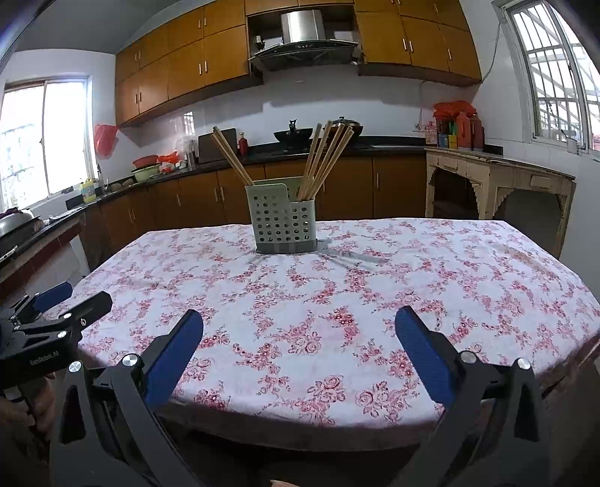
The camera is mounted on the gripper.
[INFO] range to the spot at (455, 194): 1.43 m
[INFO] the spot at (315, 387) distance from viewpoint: 0.20 m
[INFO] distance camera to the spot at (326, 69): 1.67 m
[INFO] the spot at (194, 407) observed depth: 0.18 m
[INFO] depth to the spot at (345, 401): 0.18 m
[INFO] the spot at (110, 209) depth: 1.31 m
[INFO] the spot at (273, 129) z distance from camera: 1.96 m
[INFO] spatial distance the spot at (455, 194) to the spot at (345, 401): 1.76 m
